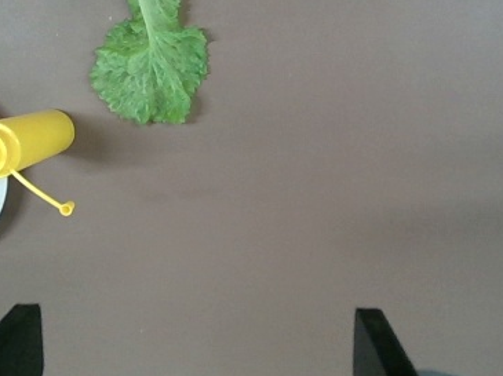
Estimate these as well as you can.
The lateral move that lines the hand up with the leaf is 7 cm left.
In the gripper's forward direction, the gap from the tips to the yellow squeeze bottle measures 26 cm.
For alignment with the yellow squeeze bottle, the direction of travel is left.
The along-axis distance from the fingertips to the leaf works out to 39 cm.
According to the wrist camera, the leaf sits relative to the claw's center line at 7 cm up.
